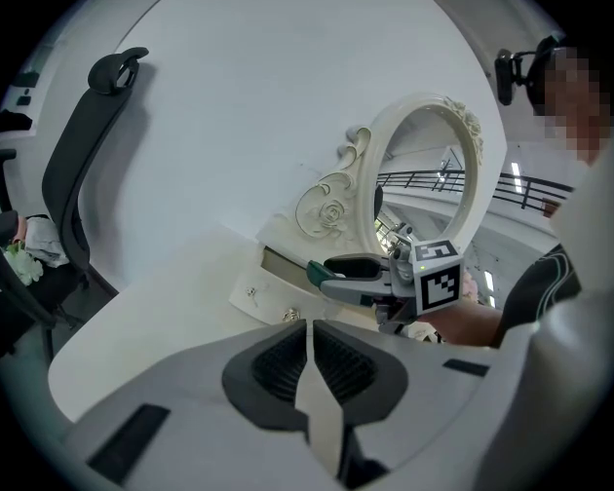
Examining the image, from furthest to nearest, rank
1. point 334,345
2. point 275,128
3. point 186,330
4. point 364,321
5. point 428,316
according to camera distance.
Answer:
point 364,321 > point 275,128 > point 428,316 > point 186,330 > point 334,345

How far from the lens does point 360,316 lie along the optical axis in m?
0.399

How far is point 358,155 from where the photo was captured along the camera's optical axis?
0.317 meters

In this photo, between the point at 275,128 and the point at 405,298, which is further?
the point at 275,128

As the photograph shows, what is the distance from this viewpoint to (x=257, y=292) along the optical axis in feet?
0.629

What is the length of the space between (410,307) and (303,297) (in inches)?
5.74

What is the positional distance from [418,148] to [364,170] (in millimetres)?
6103

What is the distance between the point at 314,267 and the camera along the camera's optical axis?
230mm

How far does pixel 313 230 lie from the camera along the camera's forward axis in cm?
38.0

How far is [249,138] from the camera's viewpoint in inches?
12.36

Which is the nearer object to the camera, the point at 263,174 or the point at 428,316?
the point at 428,316

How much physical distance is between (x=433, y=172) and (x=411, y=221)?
67.90 inches

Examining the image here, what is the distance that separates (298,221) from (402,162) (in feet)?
21.316

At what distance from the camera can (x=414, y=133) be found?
3.719 m

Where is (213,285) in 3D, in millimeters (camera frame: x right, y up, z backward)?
(-148, -64, -207)

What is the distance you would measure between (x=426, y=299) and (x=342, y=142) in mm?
399

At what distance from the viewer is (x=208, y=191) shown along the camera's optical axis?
0.347 metres

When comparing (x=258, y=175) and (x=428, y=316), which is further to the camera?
(x=258, y=175)

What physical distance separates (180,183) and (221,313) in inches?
15.58

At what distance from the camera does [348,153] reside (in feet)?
1.046

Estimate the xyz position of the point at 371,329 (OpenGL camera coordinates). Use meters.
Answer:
(0.186, -0.243, -0.367)

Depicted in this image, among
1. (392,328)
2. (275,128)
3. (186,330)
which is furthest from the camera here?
(275,128)

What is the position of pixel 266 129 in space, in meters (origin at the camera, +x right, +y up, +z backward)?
(-0.103, 0.297, -0.310)
